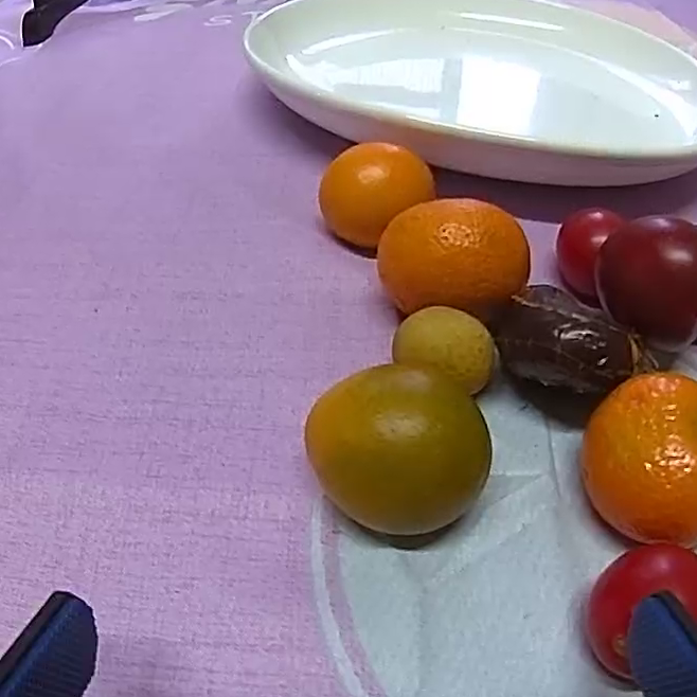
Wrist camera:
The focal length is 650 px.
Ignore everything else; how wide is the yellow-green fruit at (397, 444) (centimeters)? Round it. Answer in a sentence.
The yellow-green fruit at (397, 444) has a width of 4 cm.
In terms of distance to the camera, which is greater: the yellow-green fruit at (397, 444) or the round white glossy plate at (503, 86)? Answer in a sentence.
In terms of distance to the camera, between the yellow-green fruit at (397, 444) and the round white glossy plate at (503, 86) the larger belongs to the round white glossy plate.
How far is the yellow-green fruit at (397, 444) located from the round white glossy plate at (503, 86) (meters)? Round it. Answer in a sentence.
Measured in 3D, the distance from the yellow-green fruit at (397, 444) to the round white glossy plate at (503, 86) is 0.27 m.
